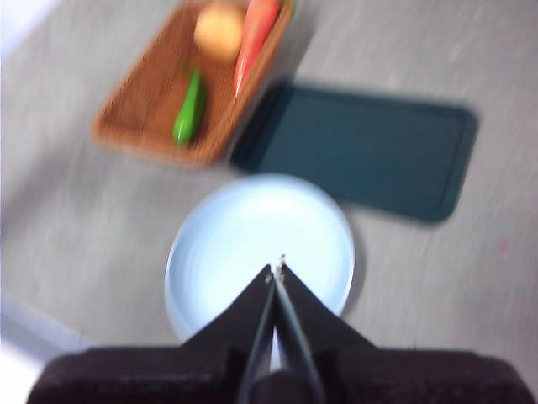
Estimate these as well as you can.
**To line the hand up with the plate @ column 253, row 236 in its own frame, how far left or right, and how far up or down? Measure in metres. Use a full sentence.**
The alignment correction needed for the plate @ column 253, row 236 in the gripper's frame is 0.025 m left and 0.122 m down.

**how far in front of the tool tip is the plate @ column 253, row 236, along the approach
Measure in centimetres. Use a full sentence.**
The gripper's remaining advance to be level with the plate @ column 253, row 236 is 27.2 cm.

